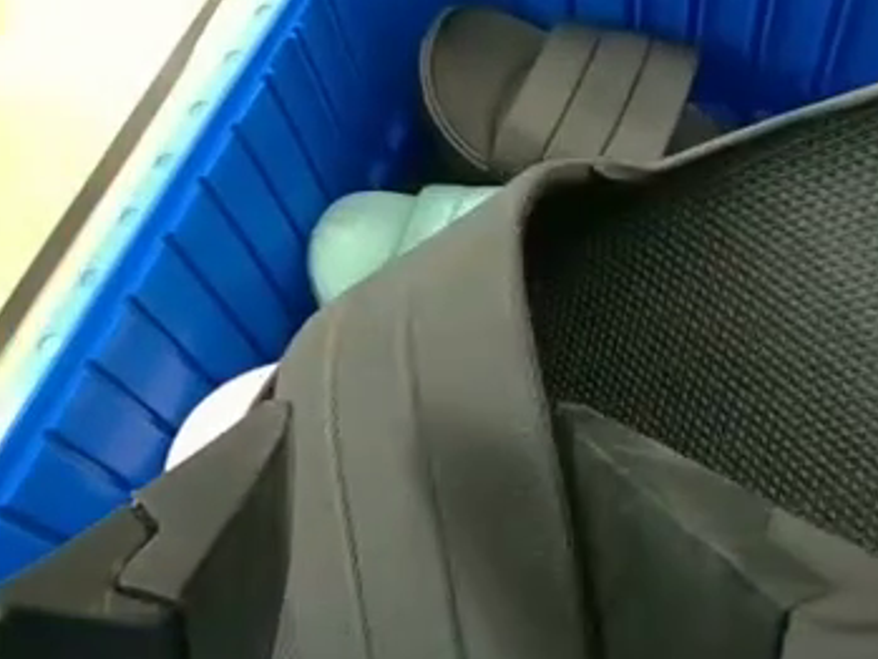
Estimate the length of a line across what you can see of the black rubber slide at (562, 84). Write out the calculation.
True span ≈ 13.5 cm
Edges: (425, 101), (695, 69)
Apparent span = √((695 - 425)² + (101 - 69)²) = 272 px
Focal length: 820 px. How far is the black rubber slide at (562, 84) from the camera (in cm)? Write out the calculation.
Distance = focal length × true span / apparent span = 820 × 13.5 / 272 = 40.7 cm
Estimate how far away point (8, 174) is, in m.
2.04
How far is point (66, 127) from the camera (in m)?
2.06
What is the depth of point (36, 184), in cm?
199.1
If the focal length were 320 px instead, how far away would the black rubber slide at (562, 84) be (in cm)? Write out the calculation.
Distance = focal length × true span / apparent span = 320 × 13.5 / 272 = 15.9 cm
